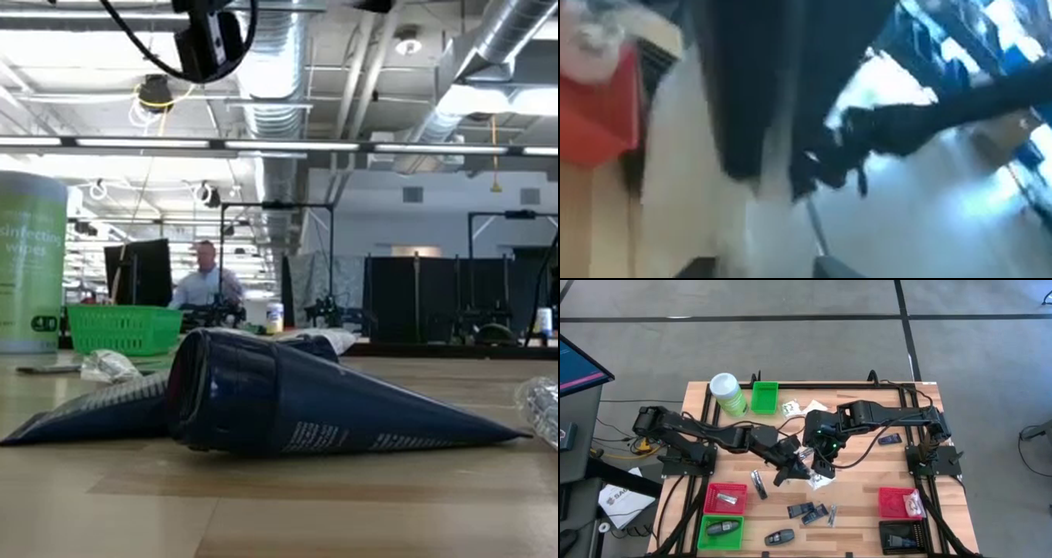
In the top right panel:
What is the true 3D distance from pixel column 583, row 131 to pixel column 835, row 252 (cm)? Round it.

It comes to 207 cm.

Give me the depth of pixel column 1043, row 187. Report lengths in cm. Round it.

Approximately 538 cm.

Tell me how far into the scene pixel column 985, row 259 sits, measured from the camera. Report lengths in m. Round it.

Estimated at 3.88 m.

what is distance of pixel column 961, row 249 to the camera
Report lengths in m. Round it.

Pixel column 961, row 249 sits about 3.64 m away.

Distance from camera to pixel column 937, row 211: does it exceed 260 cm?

yes

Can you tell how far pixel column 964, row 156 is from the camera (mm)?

That's 5231 mm.

